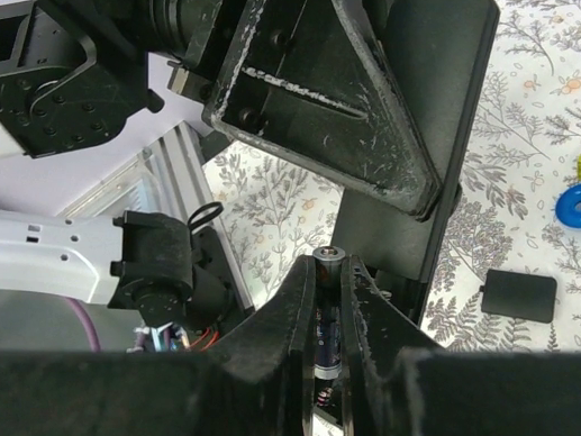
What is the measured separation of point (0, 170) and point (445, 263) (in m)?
0.609

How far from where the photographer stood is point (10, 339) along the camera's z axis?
2.291 feet

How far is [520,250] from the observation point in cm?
40.7

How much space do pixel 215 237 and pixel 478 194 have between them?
30.2 centimetres

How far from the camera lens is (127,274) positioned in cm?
41.1

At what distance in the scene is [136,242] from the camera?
17.12 inches

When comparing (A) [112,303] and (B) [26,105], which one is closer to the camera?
(B) [26,105]

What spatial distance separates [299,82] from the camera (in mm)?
173

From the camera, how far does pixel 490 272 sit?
0.409 metres

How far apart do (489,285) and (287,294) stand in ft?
1.127

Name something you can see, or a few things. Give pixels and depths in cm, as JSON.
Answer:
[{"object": "remote", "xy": [426, 123], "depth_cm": 15.2}, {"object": "battery", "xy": [327, 319], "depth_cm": 13.4}]

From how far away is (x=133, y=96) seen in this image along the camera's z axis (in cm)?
25.6

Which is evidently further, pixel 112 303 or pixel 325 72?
pixel 112 303

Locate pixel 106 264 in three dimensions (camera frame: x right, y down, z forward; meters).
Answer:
(-0.149, 0.038, 0.410)

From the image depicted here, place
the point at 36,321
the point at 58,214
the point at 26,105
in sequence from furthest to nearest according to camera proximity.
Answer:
the point at 58,214 → the point at 36,321 → the point at 26,105

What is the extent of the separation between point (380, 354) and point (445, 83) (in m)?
0.104

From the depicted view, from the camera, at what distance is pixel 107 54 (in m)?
0.244

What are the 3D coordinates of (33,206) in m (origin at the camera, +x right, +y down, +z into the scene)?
(-0.382, -0.018, 0.755)
